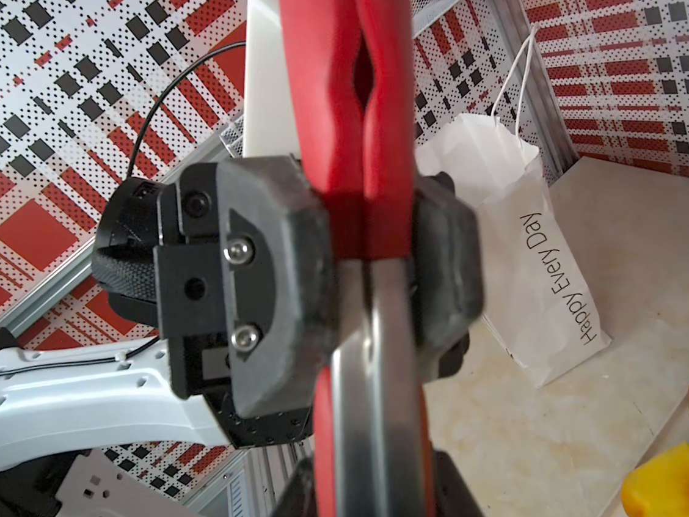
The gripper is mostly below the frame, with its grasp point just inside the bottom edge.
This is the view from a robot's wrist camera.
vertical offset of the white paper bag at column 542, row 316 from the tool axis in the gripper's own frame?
Down: 7.2 inches
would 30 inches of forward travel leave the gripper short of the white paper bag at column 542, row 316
No
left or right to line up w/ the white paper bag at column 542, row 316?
Right
